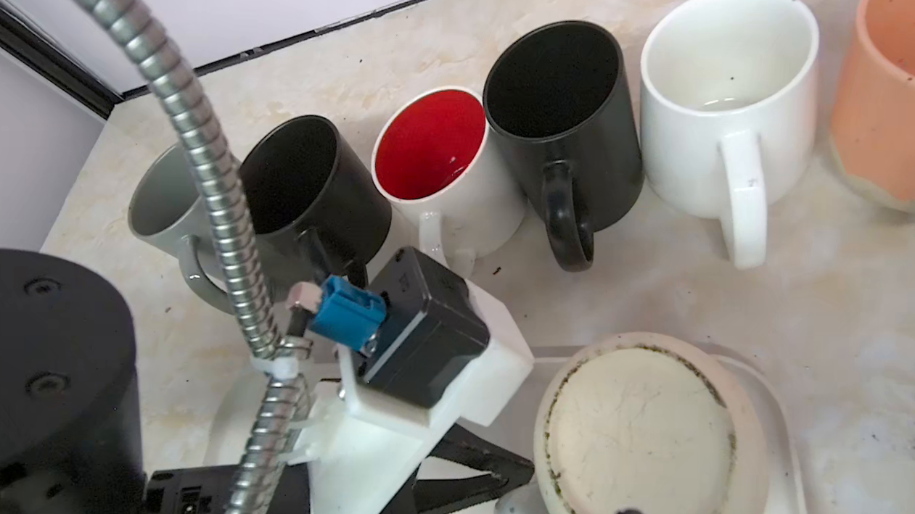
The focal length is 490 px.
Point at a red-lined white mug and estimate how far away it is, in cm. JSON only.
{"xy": [461, 200], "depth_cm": 29.3}
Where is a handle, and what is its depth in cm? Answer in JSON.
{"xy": [563, 212], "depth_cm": 25.4}
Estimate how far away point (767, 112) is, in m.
0.224
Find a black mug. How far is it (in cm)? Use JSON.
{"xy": [577, 64], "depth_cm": 29.4}
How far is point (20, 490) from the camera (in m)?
0.097
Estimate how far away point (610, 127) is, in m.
0.256
